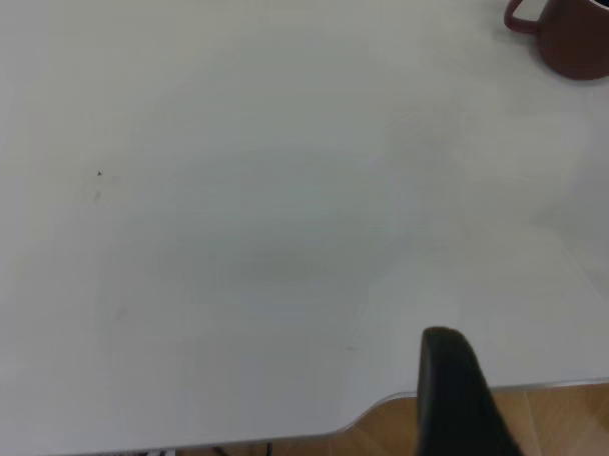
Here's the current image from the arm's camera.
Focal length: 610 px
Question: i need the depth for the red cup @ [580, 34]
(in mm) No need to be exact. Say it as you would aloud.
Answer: Five hundred forty millimetres

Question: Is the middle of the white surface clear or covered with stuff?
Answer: The middle of the white surface is clear.

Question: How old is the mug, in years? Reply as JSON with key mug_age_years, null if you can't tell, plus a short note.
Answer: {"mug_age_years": null, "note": "can't tell the mug's age from a photo"}

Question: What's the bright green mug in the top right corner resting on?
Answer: The mug there is dark reddish-brown, not bright green, and it's resting on the white surface.

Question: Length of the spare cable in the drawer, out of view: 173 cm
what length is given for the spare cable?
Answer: 173 cm

